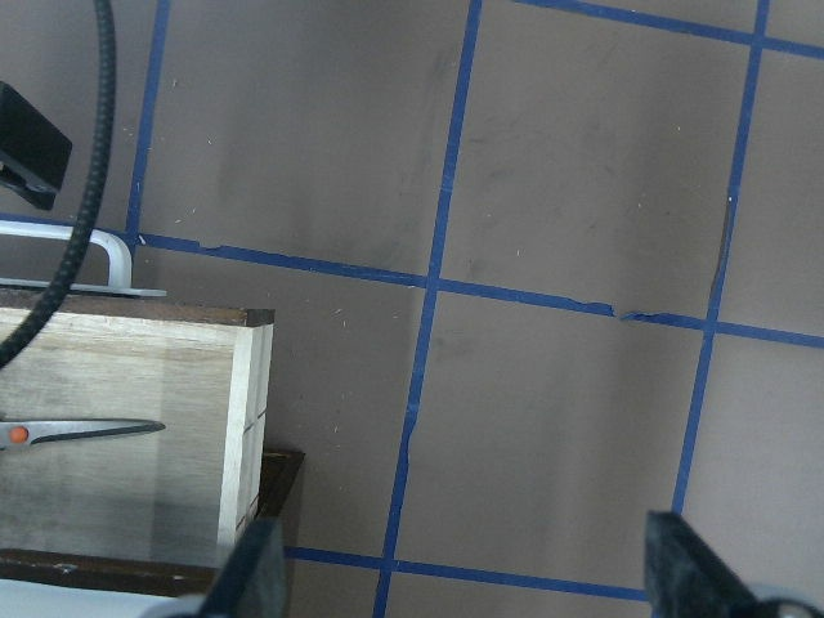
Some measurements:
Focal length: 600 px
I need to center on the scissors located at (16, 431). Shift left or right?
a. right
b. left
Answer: b
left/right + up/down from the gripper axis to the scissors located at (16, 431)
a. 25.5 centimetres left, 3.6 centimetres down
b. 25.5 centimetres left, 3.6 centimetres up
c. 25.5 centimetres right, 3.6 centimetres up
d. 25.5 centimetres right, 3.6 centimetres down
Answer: a
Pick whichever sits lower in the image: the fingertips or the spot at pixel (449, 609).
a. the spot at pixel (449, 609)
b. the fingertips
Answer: a
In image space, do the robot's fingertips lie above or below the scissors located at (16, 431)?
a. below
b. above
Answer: a
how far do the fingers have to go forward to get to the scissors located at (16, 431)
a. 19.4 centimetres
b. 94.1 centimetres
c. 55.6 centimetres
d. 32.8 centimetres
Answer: a
